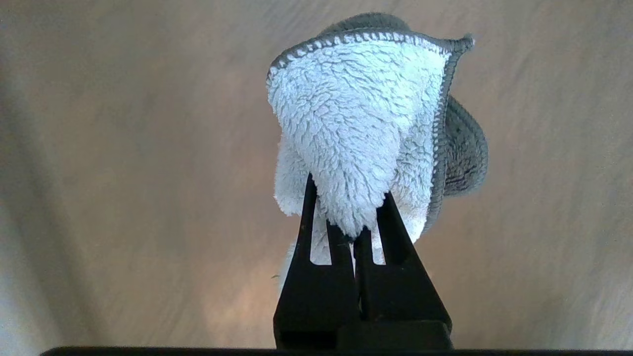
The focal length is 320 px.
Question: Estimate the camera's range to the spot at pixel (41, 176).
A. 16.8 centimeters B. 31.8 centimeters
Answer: B.

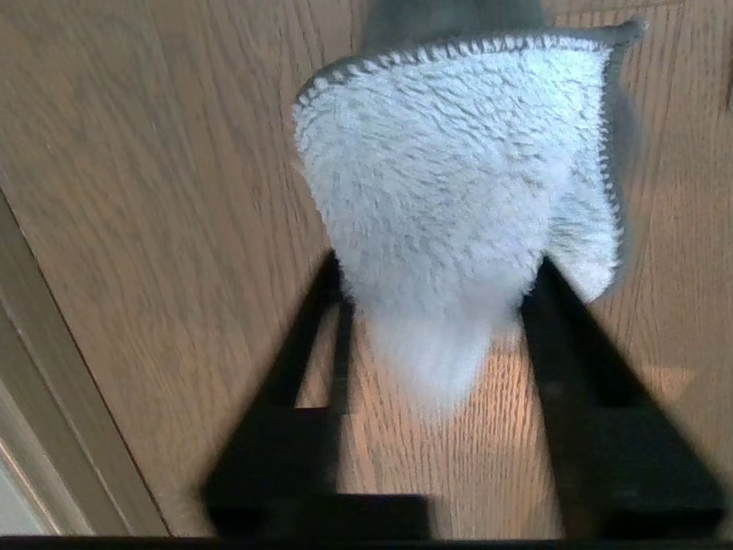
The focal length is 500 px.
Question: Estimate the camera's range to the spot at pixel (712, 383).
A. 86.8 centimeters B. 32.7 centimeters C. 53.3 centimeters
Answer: B.

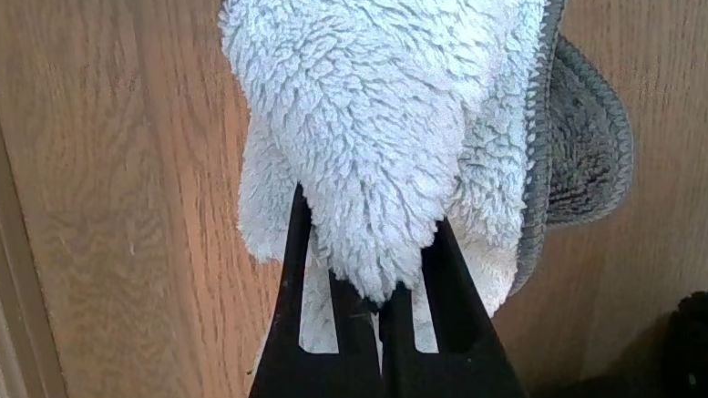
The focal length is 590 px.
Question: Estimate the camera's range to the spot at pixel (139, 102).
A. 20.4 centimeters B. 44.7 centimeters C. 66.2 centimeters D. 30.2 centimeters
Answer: B.

